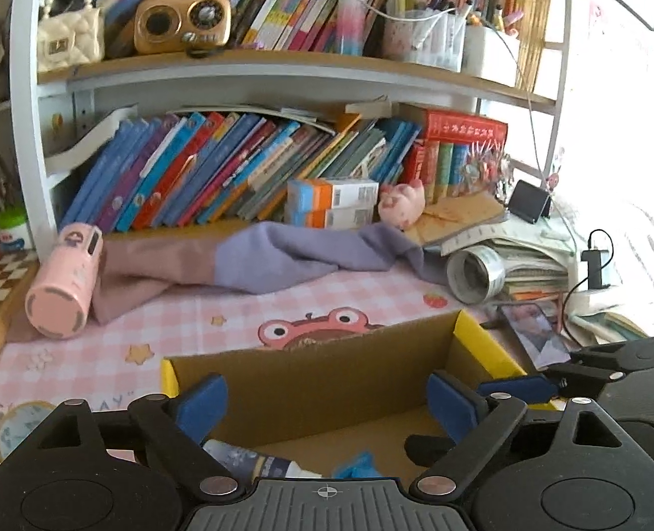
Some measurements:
3D distance between the spot at pixel <342, 246> and the spot at pixel <371, 4>: 16.3 inches.
the spot at pixel <178, 196> observed depth: 23.1 inches.
the spot at pixel <631, 260> distance from viewpoint: 37.5 inches.
further back: the spot at pixel <544, 435> or the spot at pixel <342, 246>: The spot at pixel <342, 246>.
